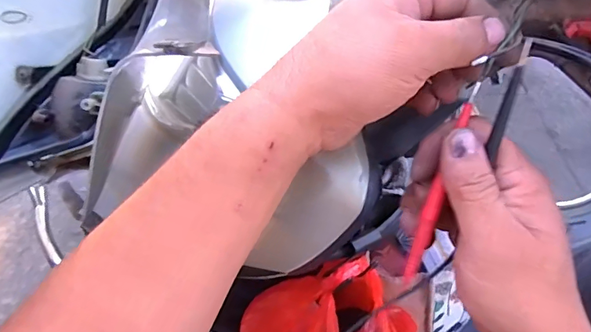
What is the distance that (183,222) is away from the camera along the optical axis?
9.35 inches

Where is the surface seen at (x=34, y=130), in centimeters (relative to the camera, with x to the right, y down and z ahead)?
(-23.6, -3.3, 41.4)

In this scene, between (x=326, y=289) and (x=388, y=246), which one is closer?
(x=326, y=289)

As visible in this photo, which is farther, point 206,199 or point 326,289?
point 326,289

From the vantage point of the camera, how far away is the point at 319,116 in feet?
0.745

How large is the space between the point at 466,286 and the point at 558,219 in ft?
0.205

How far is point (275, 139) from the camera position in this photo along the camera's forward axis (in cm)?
22.9

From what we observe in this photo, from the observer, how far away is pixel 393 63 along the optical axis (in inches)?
8.30

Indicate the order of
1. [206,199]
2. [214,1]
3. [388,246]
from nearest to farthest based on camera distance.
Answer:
[206,199]
[214,1]
[388,246]

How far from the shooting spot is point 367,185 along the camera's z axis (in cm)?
27.9

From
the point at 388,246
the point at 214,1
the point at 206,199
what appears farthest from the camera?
the point at 388,246

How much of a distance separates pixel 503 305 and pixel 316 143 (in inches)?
5.03

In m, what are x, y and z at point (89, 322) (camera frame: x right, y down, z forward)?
(-0.107, 0.081, 0.241)

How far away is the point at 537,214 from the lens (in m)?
0.228

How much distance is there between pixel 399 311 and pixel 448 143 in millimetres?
314

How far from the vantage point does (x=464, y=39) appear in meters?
0.221

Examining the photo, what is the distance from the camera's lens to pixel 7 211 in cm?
128.3

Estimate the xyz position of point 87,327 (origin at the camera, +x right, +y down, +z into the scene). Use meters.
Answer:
(-0.108, 0.084, 0.241)

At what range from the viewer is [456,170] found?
0.234 m

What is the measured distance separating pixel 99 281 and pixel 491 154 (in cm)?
22.3

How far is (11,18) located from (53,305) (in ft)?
0.978

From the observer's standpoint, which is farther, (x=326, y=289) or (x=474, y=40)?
(x=326, y=289)

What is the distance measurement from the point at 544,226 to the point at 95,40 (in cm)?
40.8
